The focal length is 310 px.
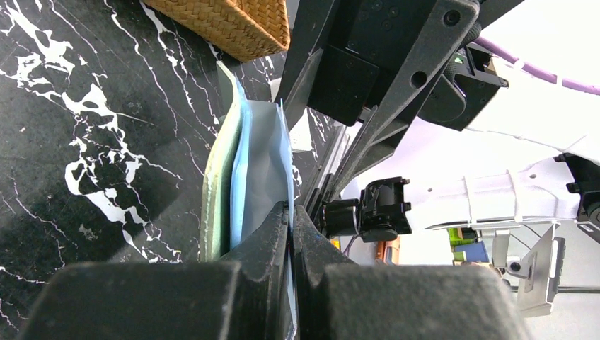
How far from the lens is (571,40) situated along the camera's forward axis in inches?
20.12

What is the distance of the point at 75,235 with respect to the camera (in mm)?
181

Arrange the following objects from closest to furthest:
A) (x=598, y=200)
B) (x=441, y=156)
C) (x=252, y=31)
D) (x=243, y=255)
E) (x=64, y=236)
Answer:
1. (x=243, y=255)
2. (x=64, y=236)
3. (x=252, y=31)
4. (x=598, y=200)
5. (x=441, y=156)

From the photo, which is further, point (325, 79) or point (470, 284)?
point (325, 79)

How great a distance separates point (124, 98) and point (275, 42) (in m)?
0.162

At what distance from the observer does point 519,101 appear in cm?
26.8

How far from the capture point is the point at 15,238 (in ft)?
0.509

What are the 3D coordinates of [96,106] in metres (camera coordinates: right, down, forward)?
(-0.132, -0.044, 0.202)

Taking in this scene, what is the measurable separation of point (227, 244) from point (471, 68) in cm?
25.9

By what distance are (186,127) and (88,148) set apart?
91 mm

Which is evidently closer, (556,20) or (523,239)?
(556,20)

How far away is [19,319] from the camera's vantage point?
15.3cm

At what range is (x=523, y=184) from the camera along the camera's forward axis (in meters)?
0.376

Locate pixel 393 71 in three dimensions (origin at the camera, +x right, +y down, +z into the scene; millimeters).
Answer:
(62, -63, 191)

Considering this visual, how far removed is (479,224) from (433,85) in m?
0.323

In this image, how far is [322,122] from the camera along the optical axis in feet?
1.999

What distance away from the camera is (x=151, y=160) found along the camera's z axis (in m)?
0.237
